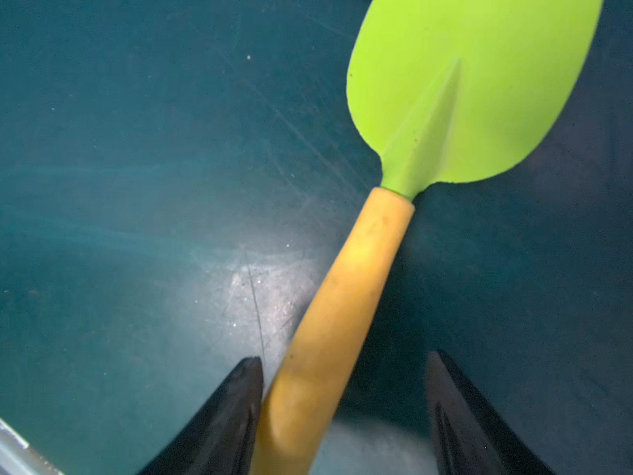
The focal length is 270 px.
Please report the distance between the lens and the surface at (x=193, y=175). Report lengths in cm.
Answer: about 12.8 cm
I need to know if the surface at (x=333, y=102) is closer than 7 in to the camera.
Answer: yes
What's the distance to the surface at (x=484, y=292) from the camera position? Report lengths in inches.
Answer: about 3.9 in
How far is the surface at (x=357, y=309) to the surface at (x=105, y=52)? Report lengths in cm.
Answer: about 17.2 cm
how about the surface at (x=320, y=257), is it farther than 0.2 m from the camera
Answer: no
